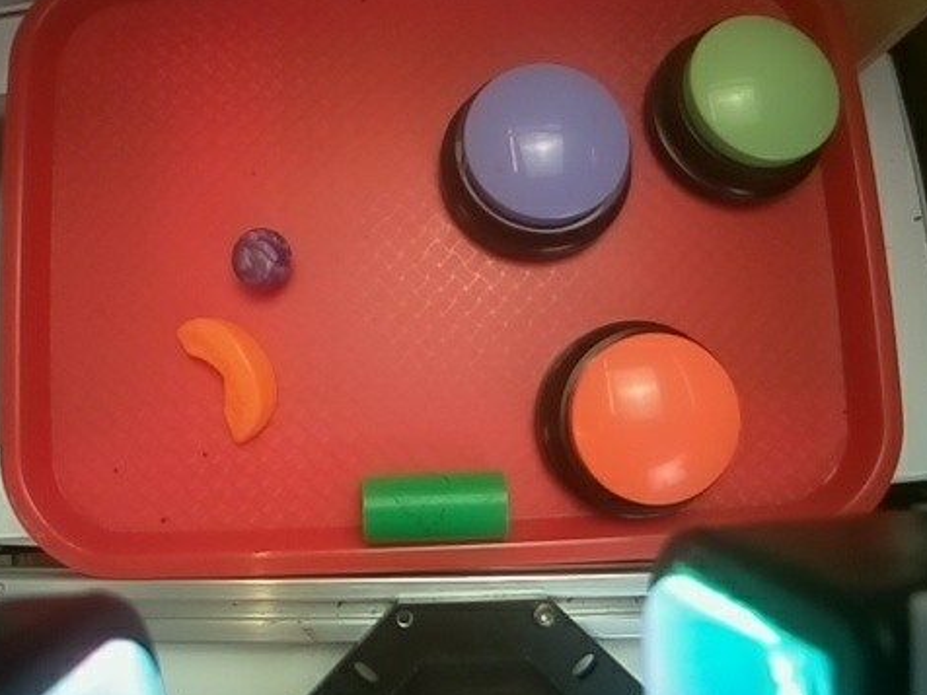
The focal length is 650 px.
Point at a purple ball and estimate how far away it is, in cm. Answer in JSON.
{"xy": [265, 257], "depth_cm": 27.6}
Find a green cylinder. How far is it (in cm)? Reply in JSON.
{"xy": [435, 509], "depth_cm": 25.9}
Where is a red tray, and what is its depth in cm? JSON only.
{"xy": [400, 2], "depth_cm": 30.2}
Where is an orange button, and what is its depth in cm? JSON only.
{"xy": [655, 417], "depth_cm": 25.2}
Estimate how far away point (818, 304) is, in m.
0.29
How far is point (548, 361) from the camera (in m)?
0.29
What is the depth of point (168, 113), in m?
0.30
